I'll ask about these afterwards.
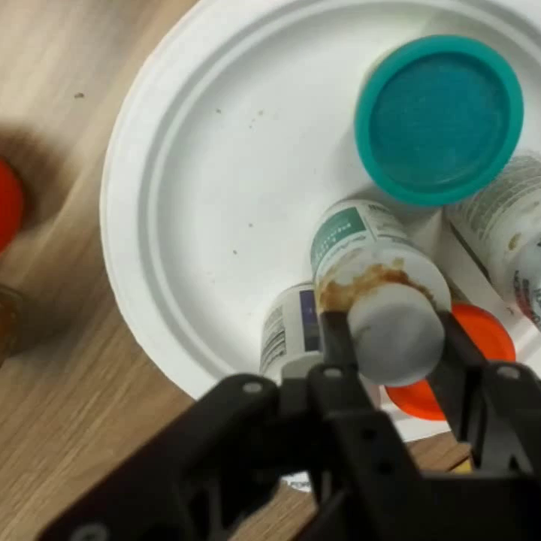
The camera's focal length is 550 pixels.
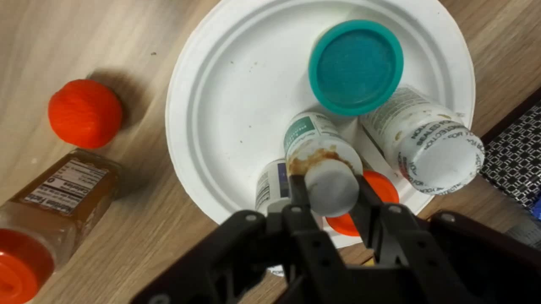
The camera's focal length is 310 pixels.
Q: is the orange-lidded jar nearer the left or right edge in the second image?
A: right
